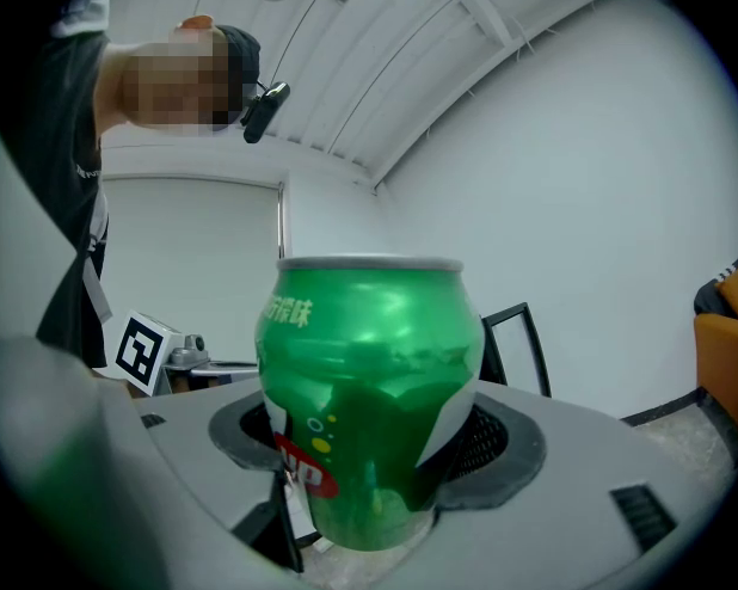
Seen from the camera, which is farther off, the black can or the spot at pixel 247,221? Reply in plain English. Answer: I don't see a black can.
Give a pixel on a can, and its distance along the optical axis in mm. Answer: 366,404, 52mm
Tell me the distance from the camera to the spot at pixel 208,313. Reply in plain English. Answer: Seen from the camera, the spot at pixel 208,313 lies at a depth of 897mm.
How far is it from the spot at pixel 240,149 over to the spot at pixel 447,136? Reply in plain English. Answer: A string stretched from the spot at pixel 240,149 to the spot at pixel 447,136 would measure 1790mm.
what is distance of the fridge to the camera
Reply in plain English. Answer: I can't find the fridge in this picture.
